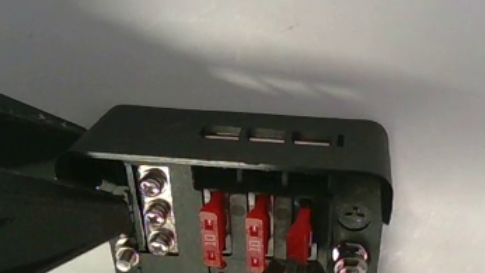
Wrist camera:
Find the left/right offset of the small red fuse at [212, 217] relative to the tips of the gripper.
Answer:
0.020 m left
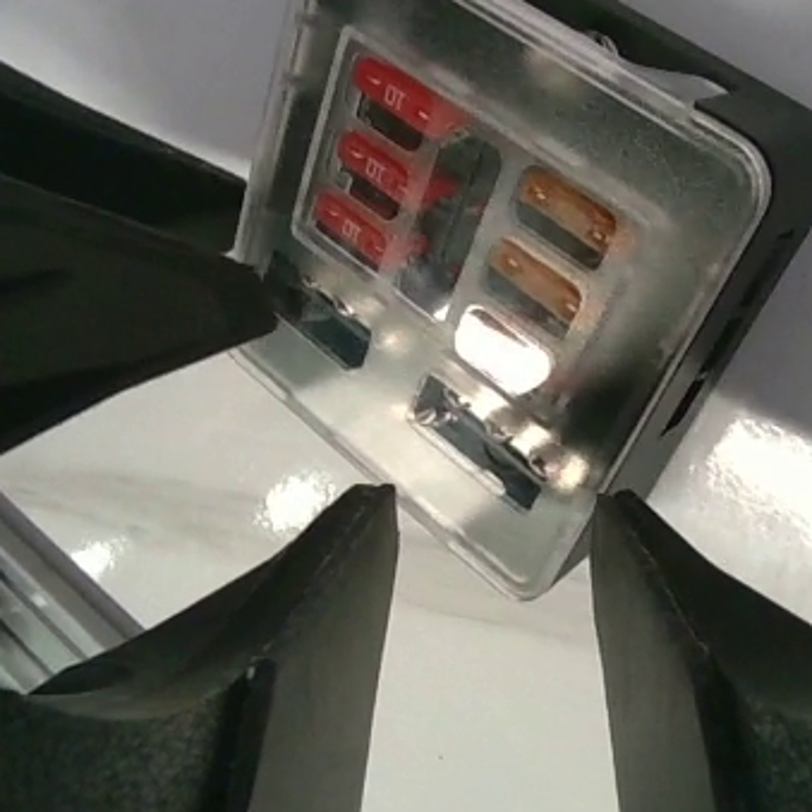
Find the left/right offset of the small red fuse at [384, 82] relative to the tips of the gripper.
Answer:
0.014 m left
